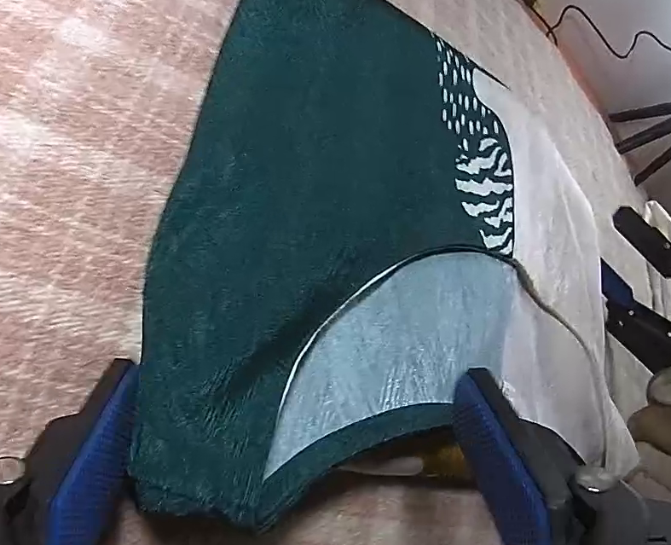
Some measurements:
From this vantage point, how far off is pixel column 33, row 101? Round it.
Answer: 11 cm
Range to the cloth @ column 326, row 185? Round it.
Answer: 16 cm
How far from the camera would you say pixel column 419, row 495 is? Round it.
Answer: 18 cm
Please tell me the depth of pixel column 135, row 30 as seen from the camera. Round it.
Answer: 14 cm
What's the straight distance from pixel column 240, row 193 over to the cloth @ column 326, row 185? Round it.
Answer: 3 cm
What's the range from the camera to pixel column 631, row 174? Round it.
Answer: 63 cm
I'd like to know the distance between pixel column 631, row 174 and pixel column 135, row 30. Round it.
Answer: 68 cm
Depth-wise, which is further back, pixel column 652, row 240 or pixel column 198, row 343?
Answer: Pixel column 652, row 240
